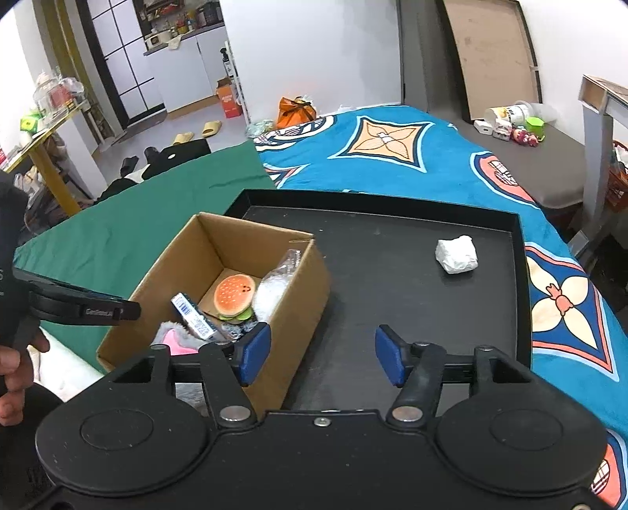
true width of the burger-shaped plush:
5.3 centimeters
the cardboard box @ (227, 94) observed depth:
183.1 centimeters
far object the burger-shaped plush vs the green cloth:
the green cloth
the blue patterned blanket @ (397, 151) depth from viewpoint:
51.6 centimeters
